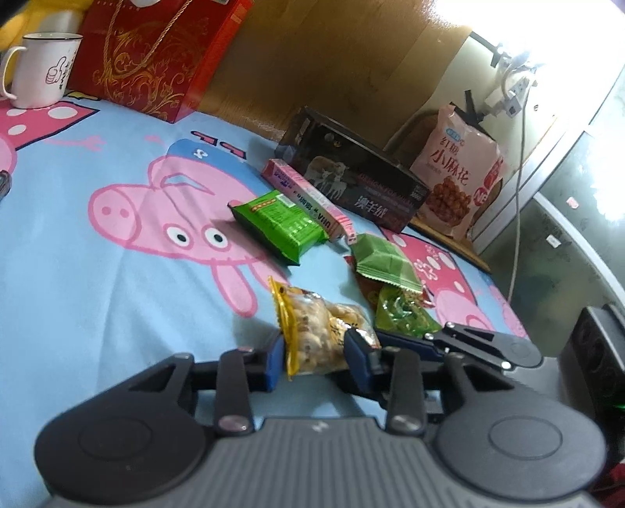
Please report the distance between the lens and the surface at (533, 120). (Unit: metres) roughly 0.540 metres
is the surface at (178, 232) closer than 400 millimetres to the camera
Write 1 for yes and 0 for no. 1
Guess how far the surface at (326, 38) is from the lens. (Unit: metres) roughly 0.355 metres
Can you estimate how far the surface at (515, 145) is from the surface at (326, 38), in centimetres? roughly 55.5 centimetres
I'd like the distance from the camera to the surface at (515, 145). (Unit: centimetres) roughly 58.5 centimetres
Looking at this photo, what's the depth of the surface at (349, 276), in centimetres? roughly 26.1 centimetres
